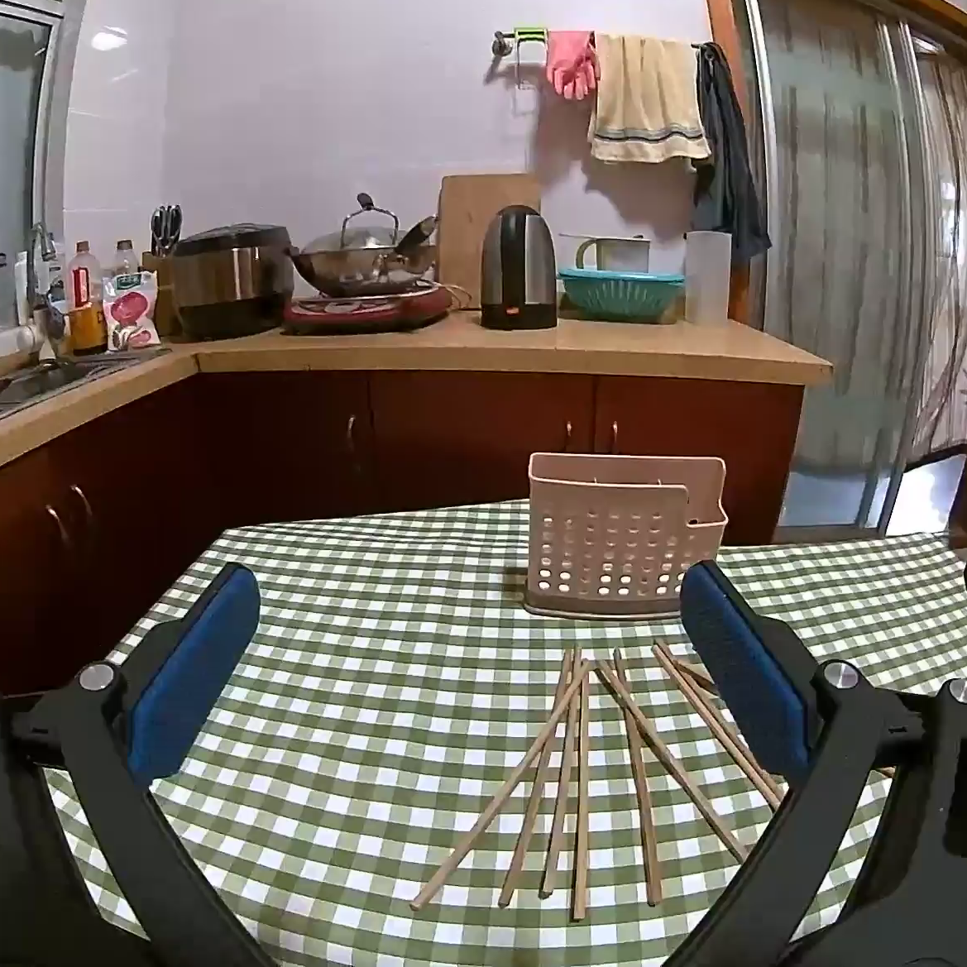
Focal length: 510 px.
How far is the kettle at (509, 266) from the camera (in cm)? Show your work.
Real size ≈ 13.9 cm
Opposite edges: (481, 266), (555, 266)
Size in the image = 555 - 481 = 74 px
Depth = focal length × real size / size in the image = 510 × 13.9 / 74 = 95.8 cm
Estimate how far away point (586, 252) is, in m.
1.061
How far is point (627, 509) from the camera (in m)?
0.413
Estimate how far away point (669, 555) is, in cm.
42.7
